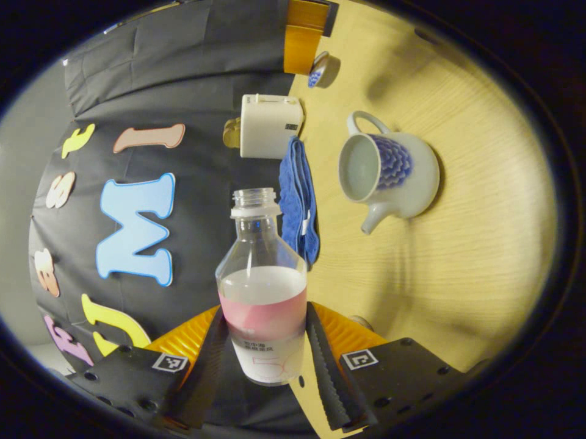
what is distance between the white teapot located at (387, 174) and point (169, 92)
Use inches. ~41.5 inches
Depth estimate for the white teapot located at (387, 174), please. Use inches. ~4.7 inches
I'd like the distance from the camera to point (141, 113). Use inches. ~22.3 inches
